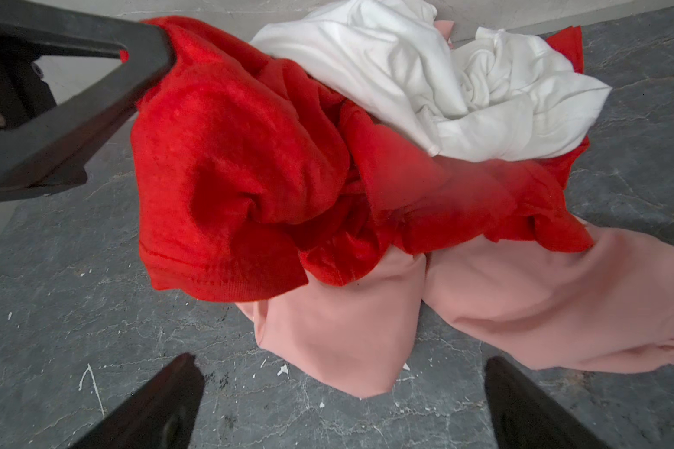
Which one, the white cloth at (516,98) or the red cloth at (280,186), is closer to the gripper's fingertips?
1: the white cloth
2: the red cloth
-> 2
Measured against the red cloth at (280,186), does the pink garment at (620,307) sit left or right in the frame?
1: left
2: right
-> 2
The pink garment at (620,307) is the goal: which vertical direction on screen gets the white cloth at (516,98) there?
1: down
2: up
-> 1
